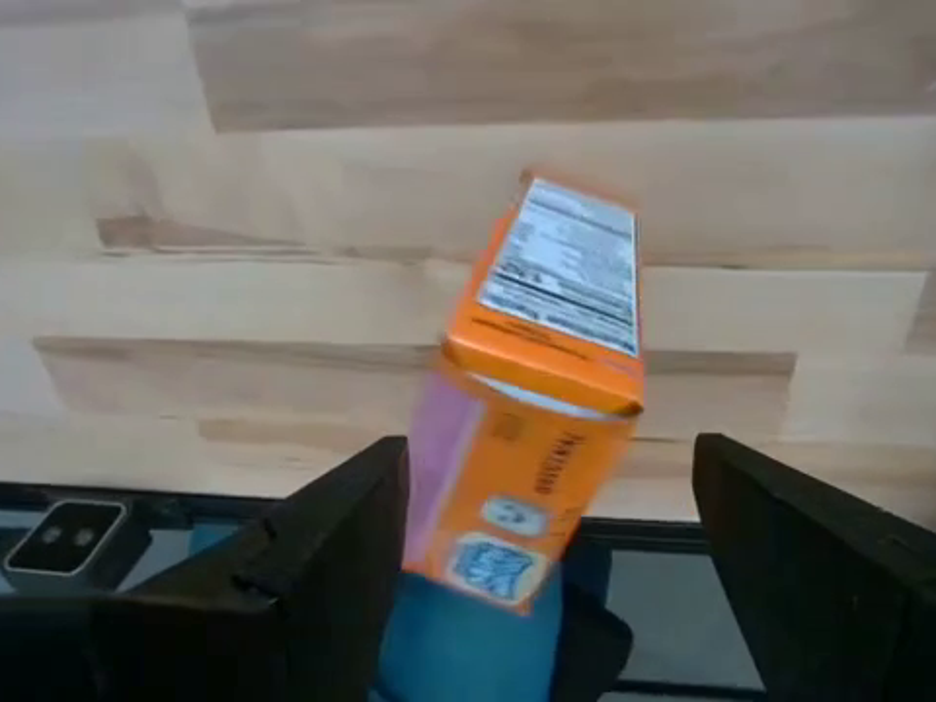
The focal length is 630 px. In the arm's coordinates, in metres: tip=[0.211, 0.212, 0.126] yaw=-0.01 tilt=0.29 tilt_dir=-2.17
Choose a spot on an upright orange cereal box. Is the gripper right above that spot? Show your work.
Upright orange cereal box: at (535, 398)
Spot straight below the gripper: (568, 404)
Error right in the picture ≈ -0.006 m
Error up in the picture ≈ 0.001 m
Picture right, in the arm's axes = (cos(yaw), sin(yaw)) = (cos(-0.01), sin(-0.01)) = (1.000, -0.010)
Picture up, in the arm's axes = (-sin(yaw), cos(yaw)) = (0.010, 1.000)
Move = error right · picture right + error up · picture up = -0.006 · (1.000, -0.010) + 0.001 · (0.010, 1.000) = (-0.006, 0.001) m
Target = tip + move = (0.211, 0.212) + (-0.006, 0.001) = (0.205, 0.213) m
Length of the move = √((-0.006)² + 0.001²) = 0.006 m
Lined up (within 0.02 m)? 0.006 < 0.02, so yes
